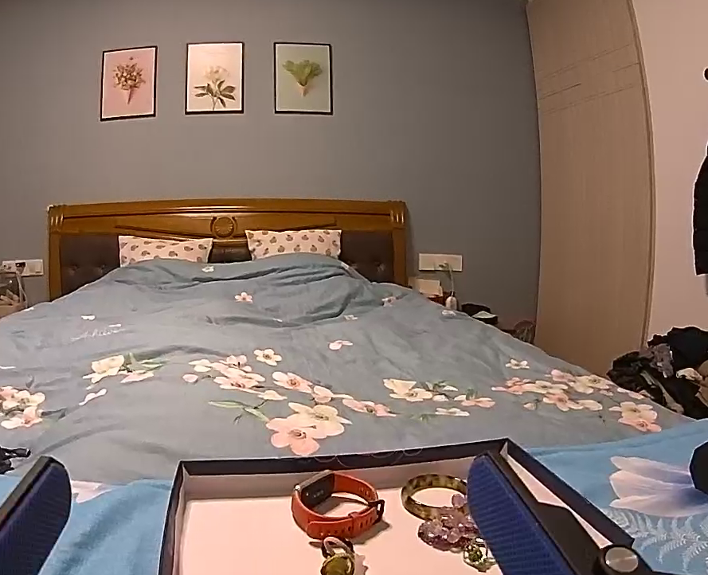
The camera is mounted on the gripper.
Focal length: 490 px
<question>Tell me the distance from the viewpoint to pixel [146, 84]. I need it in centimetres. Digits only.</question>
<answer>220</answer>
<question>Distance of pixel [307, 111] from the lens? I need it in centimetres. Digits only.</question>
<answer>239</answer>
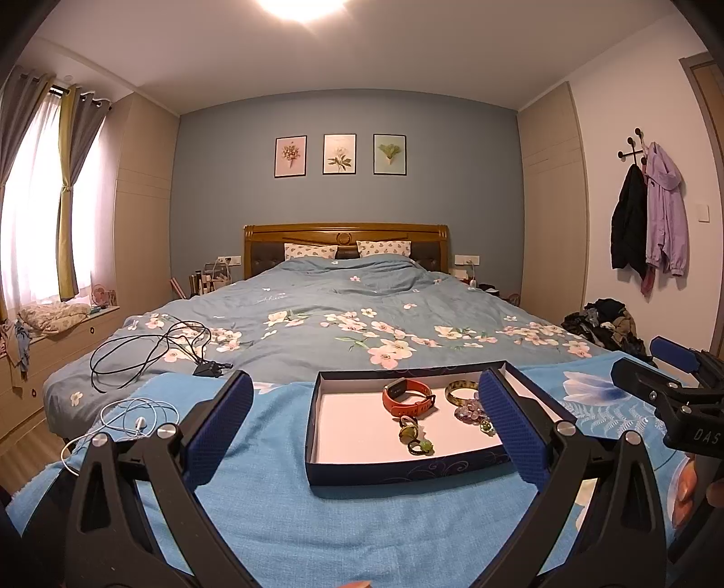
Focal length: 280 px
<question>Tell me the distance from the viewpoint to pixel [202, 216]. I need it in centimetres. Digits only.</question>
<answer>234</answer>
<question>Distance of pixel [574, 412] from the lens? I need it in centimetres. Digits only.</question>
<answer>28</answer>
